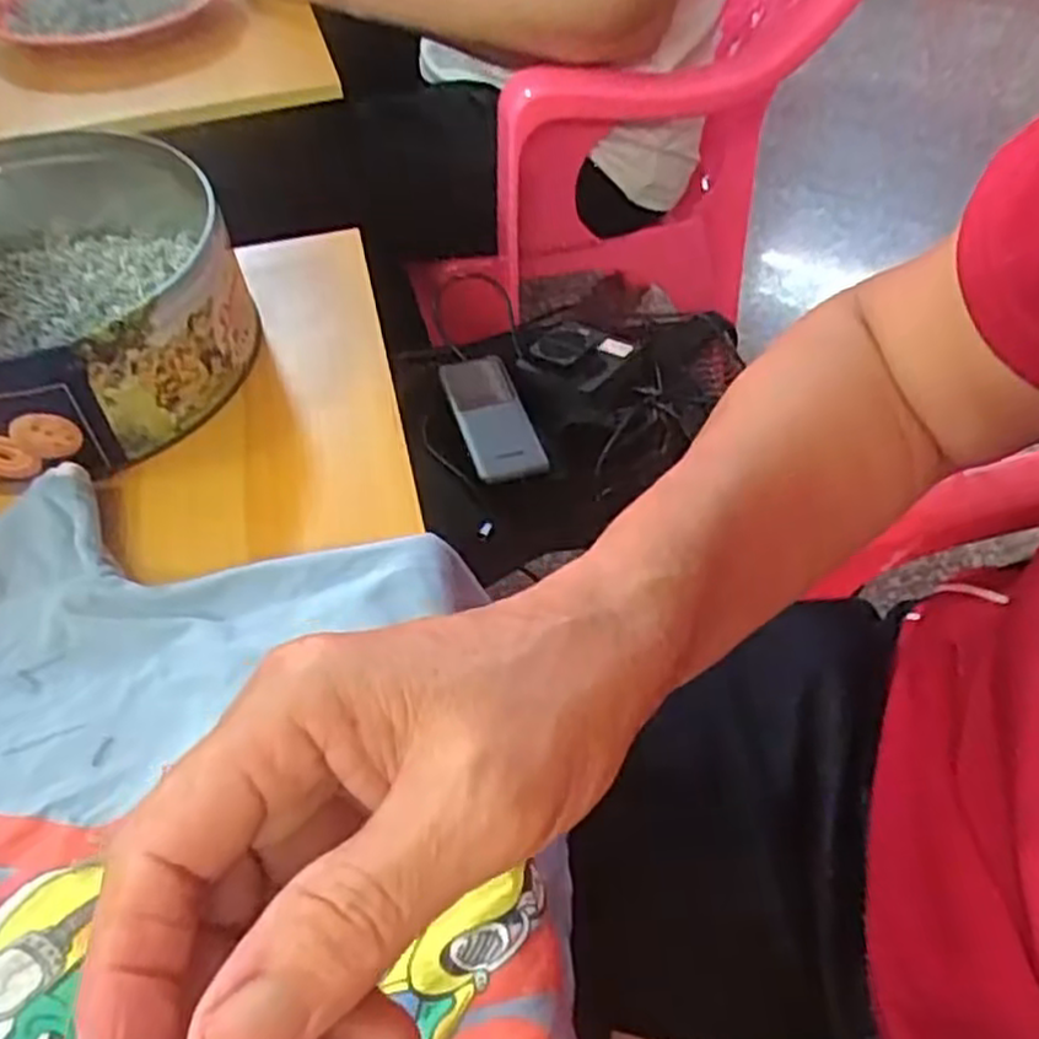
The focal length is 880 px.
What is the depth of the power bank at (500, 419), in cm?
65.9
